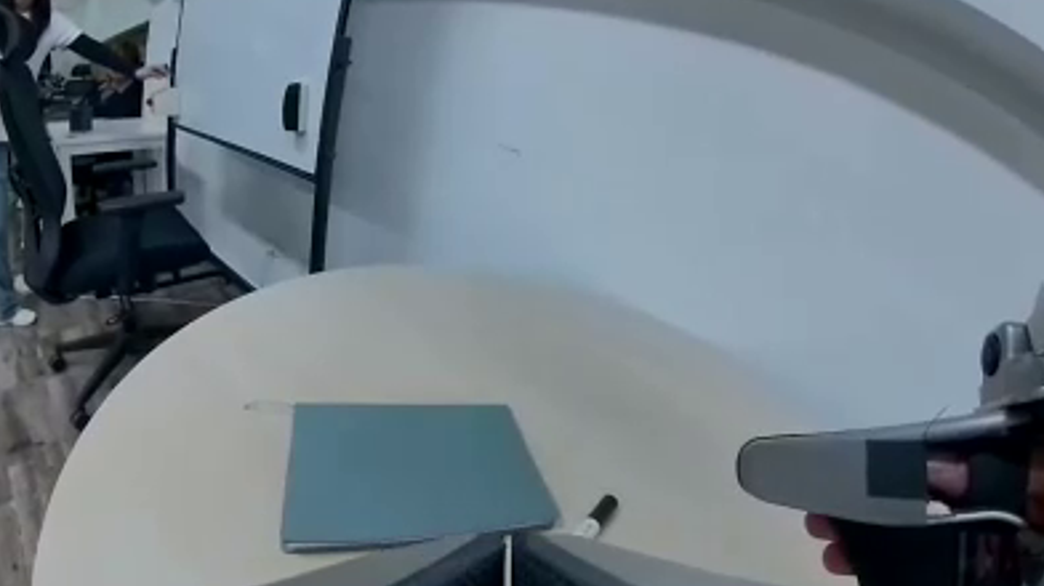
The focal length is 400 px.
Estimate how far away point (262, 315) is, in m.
0.497
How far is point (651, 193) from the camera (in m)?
0.812
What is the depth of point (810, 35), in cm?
55.3
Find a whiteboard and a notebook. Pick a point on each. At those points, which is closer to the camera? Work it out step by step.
Whiteboard: at (280, 33), depth ~ 80.2 cm
Notebook: at (376, 472), depth ~ 33.4 cm
Comparison: 33.4 < 80.2
Closer to the camera: notebook
